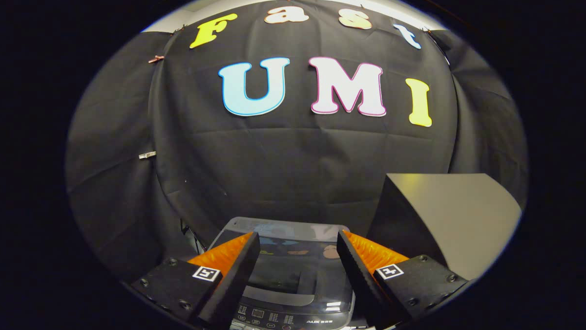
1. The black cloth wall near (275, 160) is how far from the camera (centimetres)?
Roughly 66.8 cm.
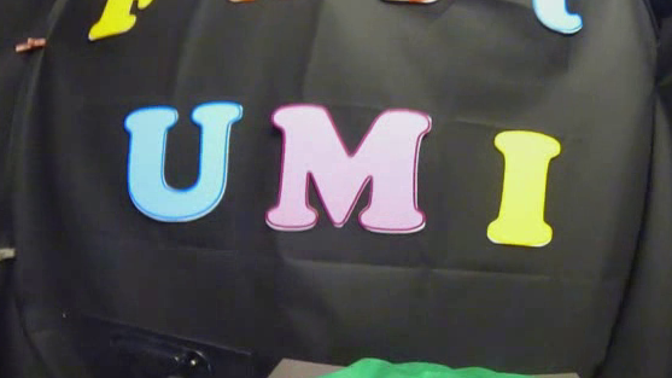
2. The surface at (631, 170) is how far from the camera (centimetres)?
Roughly 88.6 cm.
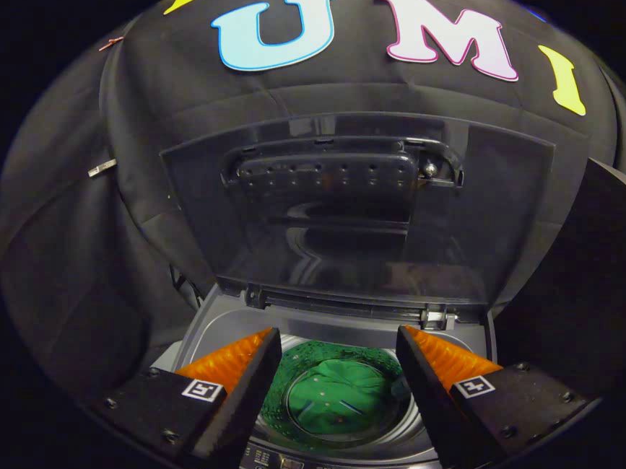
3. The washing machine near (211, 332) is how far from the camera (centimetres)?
Roughly 27.2 cm.
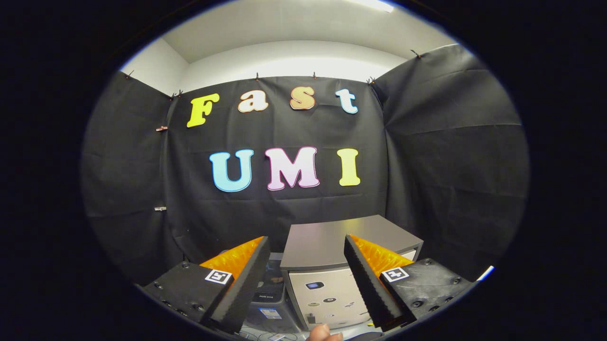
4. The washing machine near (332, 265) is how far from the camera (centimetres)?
Roughly 34.6 cm.
